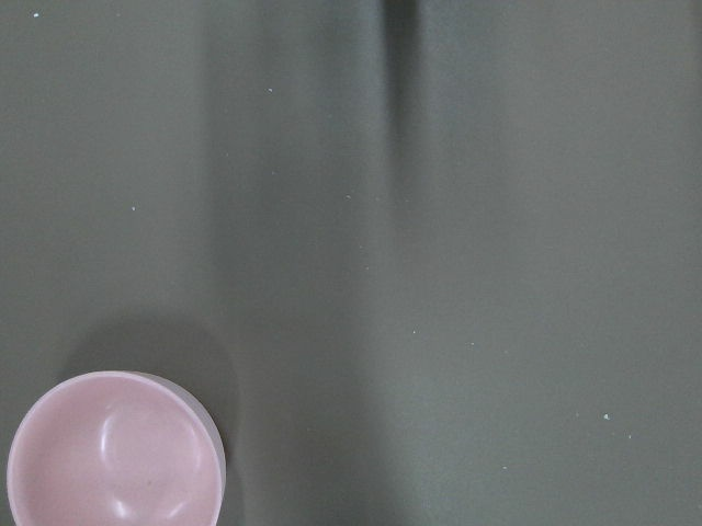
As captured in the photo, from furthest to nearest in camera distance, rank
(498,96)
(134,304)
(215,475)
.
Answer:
(134,304), (498,96), (215,475)

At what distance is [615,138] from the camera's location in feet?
1.081

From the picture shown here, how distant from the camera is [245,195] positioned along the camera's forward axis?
1.149 ft

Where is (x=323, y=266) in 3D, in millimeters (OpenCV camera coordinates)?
(-20, 4, 346)

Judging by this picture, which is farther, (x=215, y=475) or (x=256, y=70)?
(x=256, y=70)

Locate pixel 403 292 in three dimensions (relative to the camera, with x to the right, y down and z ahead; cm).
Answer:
(3.4, 2.1, 34.2)

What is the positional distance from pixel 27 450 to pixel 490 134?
355 millimetres

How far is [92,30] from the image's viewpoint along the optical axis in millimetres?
358

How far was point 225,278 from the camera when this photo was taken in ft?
1.154

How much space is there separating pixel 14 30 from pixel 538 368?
1.435 ft

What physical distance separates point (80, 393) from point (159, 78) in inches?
8.55

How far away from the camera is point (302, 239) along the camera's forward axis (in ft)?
1.139

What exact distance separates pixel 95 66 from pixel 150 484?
29.5 cm

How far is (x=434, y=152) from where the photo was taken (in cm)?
33.9

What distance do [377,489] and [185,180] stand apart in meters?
0.250

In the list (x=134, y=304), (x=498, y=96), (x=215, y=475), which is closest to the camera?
(x=215, y=475)

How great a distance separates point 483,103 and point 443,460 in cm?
24.0

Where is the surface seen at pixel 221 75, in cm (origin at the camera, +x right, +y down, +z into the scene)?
(-9.1, -12.9, 35.1)

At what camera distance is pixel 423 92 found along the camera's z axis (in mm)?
339

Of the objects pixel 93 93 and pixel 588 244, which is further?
pixel 93 93

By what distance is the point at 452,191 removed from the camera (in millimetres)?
339

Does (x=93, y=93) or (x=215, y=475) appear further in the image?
(x=93, y=93)

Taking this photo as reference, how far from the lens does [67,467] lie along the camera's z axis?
33.2 centimetres
